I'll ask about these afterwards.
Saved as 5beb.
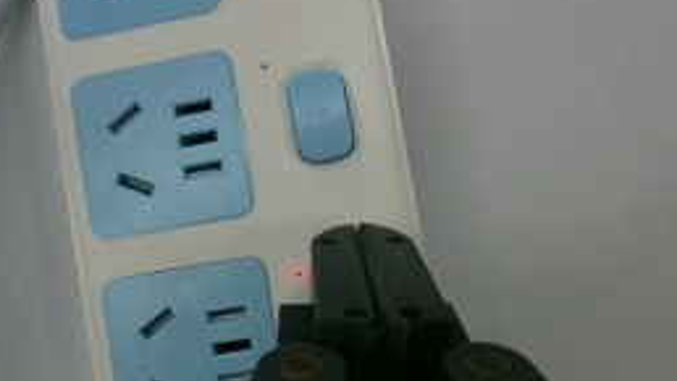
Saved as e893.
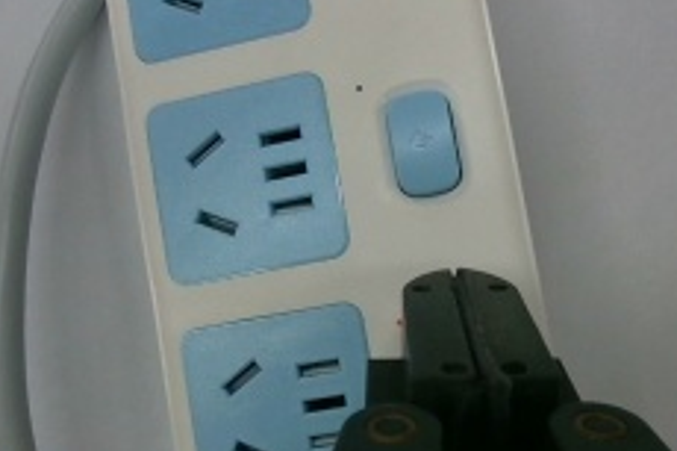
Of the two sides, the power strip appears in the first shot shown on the left.
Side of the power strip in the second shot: right.
